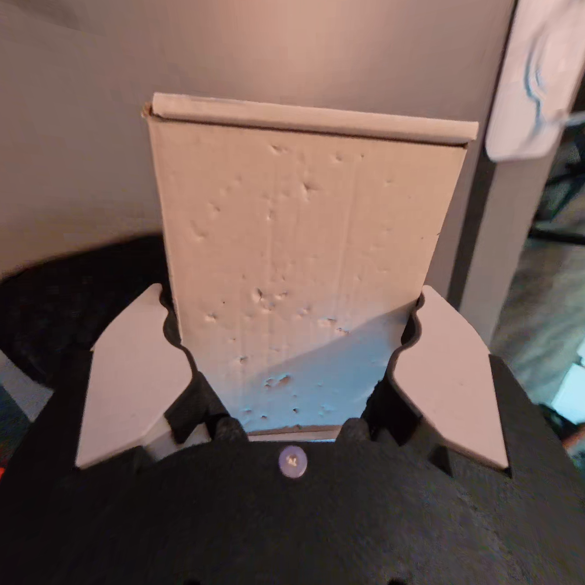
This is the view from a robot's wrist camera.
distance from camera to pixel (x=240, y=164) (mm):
79
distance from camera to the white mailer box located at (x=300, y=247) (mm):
92
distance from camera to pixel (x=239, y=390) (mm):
120
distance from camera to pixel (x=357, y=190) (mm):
86
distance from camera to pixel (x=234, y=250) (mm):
90
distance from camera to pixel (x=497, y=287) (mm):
494
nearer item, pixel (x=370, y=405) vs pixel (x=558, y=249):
pixel (x=370, y=405)
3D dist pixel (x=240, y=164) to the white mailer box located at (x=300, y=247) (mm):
34
